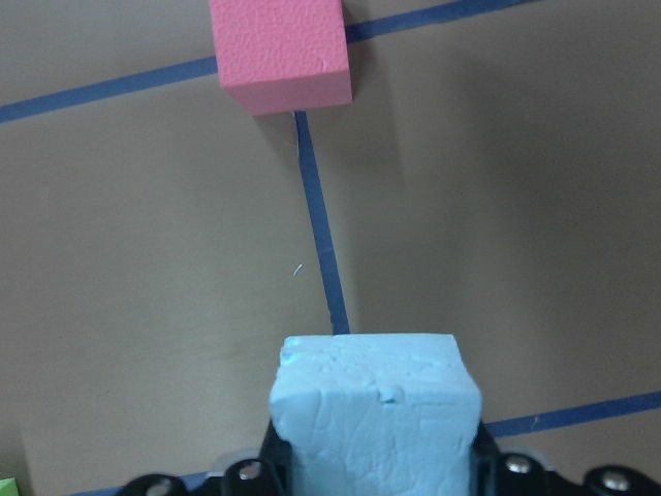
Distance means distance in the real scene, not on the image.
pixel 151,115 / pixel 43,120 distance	6.6 centimetres.
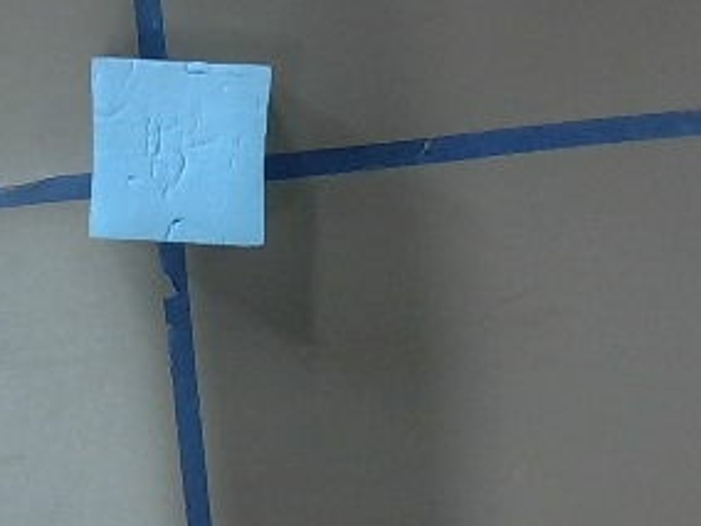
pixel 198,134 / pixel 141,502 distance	16.2 centimetres.
